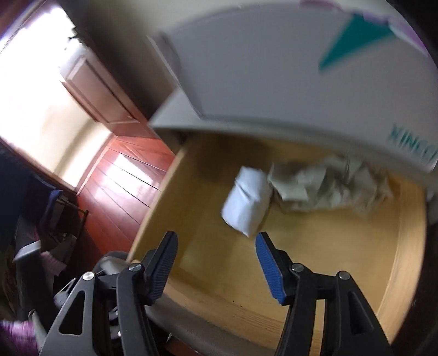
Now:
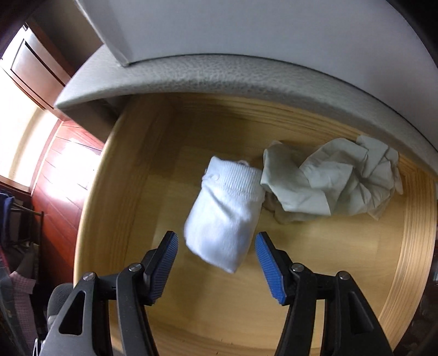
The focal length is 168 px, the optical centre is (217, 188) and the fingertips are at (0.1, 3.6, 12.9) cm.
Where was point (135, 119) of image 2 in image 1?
[198, 145]
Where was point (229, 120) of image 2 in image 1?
[257, 146]
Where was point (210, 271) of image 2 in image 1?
[234, 241]
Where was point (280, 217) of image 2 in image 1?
[283, 208]
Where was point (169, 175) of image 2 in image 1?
[216, 180]
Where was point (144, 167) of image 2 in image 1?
[200, 175]
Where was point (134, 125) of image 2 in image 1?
[197, 149]
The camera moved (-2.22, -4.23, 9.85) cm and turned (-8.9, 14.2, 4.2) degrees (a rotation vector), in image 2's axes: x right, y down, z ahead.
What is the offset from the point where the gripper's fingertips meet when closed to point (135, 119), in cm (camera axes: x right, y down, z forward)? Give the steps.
Same point in image 1: (198, 145)
Lens distortion: too large to triangulate
Estimated depth ≈ 14.2 cm
Right of the camera ≈ -8.1 cm
Down from the camera ≈ -6.7 cm
Offset = (right, down, depth) - fingertips = (-8.1, -6.7, 14.2) - (0.1, 3.6, 12.9) = (-8.2, -10.3, 1.3) cm
Between the fingers? no
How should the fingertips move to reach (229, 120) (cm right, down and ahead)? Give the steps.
Same point in image 1: (257, 146)
Lens distortion: too large to triangulate
Estimated depth ≈ 20.0 cm
Right of the camera ≈ 1.5 cm
Down from the camera ≈ -8.5 cm
Offset = (right, down, depth) - fingertips = (1.5, -8.5, 20.0) - (0.1, 3.6, 12.9) = (1.4, -12.1, 7.1) cm
Between the fingers? no
